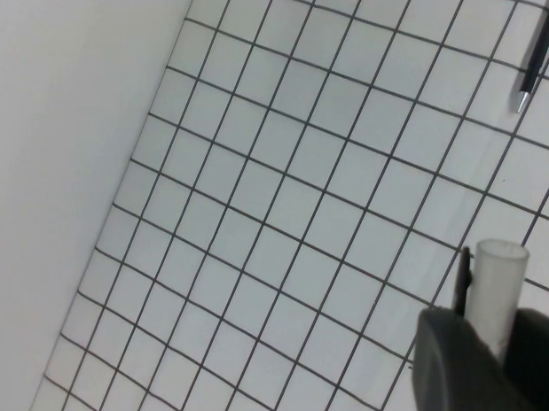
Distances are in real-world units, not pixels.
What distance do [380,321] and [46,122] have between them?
1.008 ft

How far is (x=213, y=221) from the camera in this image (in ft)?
1.658

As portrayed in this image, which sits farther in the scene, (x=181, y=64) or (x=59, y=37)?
(x=181, y=64)

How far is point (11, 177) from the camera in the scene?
15.71 inches

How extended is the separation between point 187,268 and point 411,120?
0.805 feet

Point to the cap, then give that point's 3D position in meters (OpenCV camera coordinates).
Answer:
(497, 290), at (0.045, 0.017, 0.110)

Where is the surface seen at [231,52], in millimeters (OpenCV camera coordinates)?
(-41, -145, 510)

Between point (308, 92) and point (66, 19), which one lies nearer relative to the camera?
point (66, 19)

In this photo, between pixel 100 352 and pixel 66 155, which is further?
pixel 100 352

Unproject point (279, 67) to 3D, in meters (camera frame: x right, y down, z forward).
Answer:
(0.005, -0.126, 0.493)

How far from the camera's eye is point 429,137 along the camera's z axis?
442 millimetres

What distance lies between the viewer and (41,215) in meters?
0.446

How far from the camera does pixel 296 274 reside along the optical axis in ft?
1.553

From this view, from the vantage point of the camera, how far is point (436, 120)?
0.441m

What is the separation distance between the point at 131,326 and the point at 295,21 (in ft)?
1.081

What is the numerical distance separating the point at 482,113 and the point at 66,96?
1.069ft

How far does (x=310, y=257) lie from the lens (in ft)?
1.542

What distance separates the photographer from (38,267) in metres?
0.472
